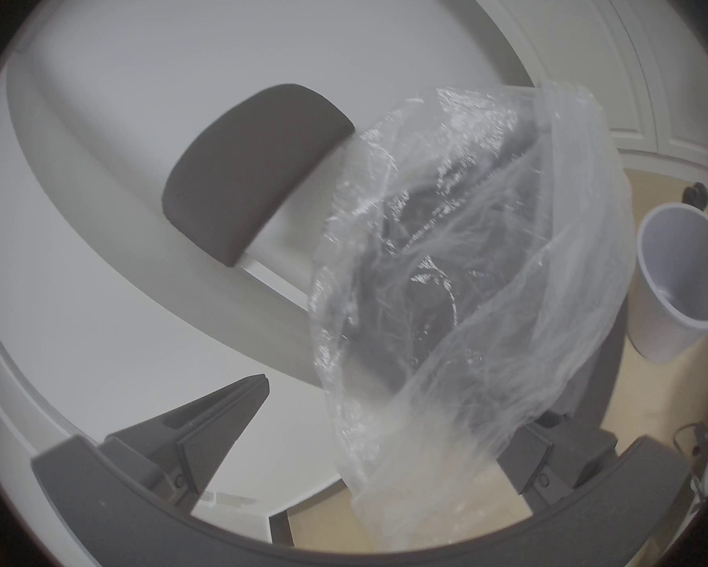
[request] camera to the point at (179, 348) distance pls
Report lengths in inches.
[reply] 9 in
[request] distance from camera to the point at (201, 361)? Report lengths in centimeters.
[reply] 25 cm
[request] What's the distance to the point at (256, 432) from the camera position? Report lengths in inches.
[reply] 13 in
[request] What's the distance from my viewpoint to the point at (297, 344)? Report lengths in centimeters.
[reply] 41 cm
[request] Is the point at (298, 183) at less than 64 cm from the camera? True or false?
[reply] true
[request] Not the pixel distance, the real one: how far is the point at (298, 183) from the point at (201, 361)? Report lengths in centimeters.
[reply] 32 cm
